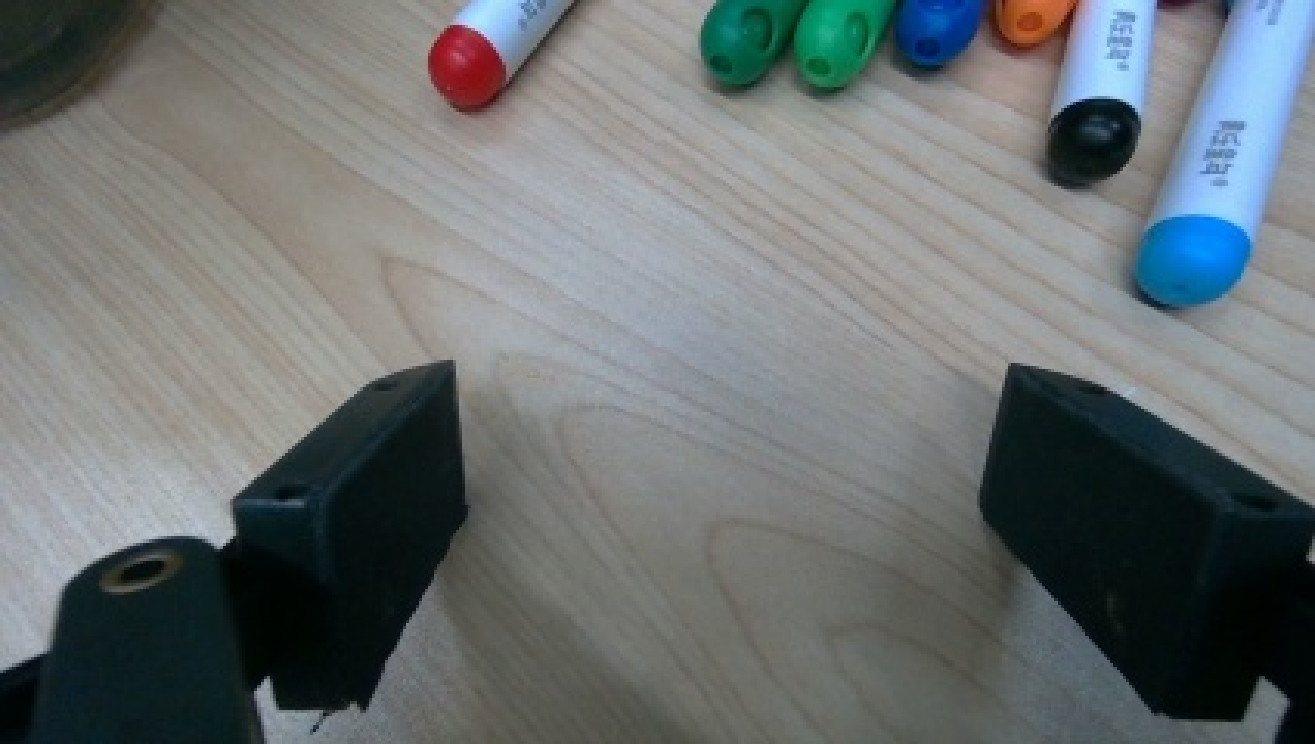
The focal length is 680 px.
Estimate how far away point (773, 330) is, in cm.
11.6
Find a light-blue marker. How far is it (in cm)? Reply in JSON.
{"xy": [1208, 215], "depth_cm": 10.8}
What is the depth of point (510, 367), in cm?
11.3
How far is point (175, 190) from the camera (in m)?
0.132
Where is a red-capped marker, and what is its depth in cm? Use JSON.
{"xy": [485, 44], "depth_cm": 13.3}
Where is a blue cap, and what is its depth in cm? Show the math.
Pixel: (1192, 255)
Edges: (1192, 215), (1192, 305)
Apparent size = 305 - 215 = 90 px
Physical size: about 1.5 cm
Distance = focal length * physical size / apparent size = 680 * 1.5 / 90 = 11.3 cm
